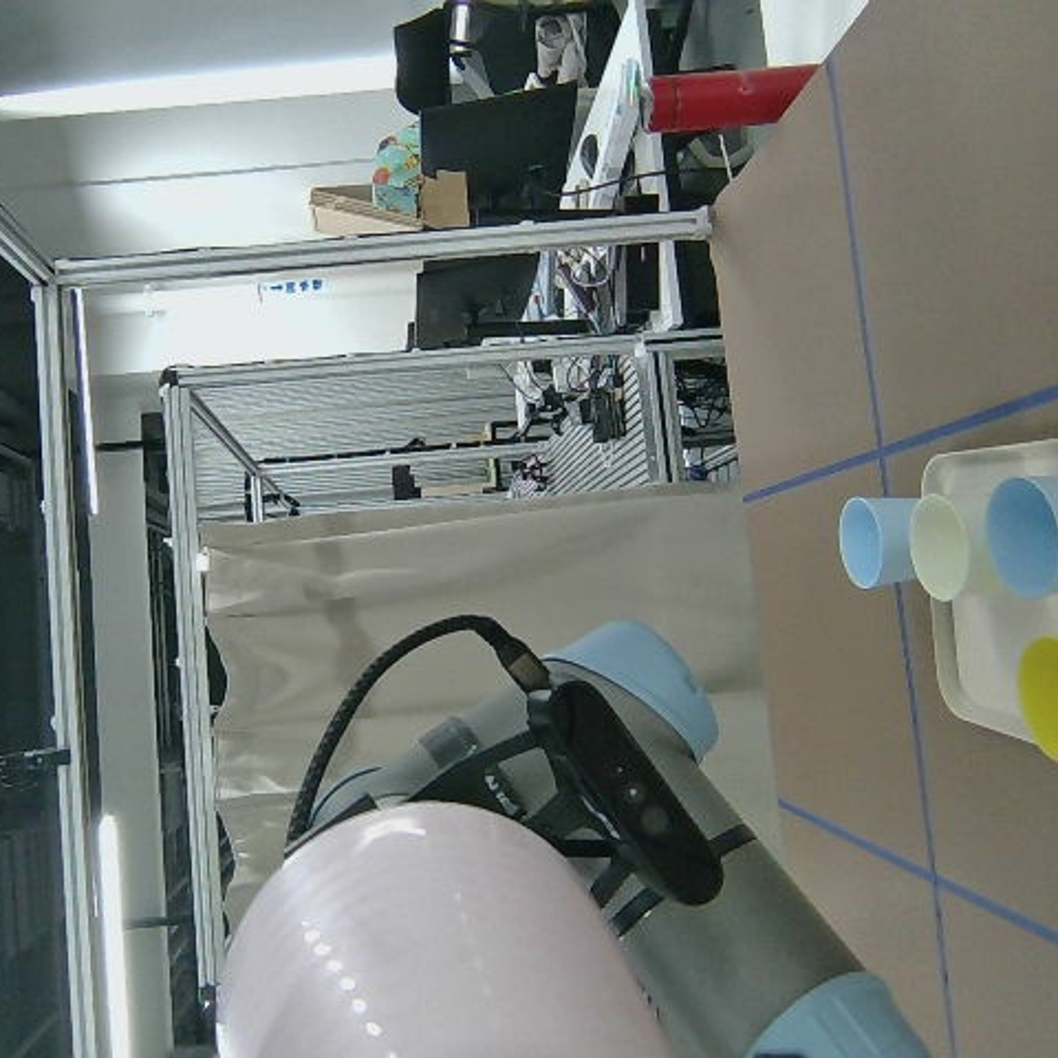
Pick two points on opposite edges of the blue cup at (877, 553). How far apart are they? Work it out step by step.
Physical span ≈ 6.8 cm
Edges: (877, 499), (877, 585)
Span in pixels = 585 - 499 = 86 px
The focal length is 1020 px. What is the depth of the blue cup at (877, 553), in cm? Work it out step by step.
Depth = focal length * physical span / span in pixels = 1020 * 6.8 / 86 = 80.7 cm
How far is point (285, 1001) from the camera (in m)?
0.220
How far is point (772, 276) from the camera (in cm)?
119.9
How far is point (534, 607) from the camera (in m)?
1.928
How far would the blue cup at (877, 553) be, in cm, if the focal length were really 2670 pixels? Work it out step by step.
Depth = focal length * physical span / span in pixels = 2670 * 6.8 / 86 = 211.1 cm
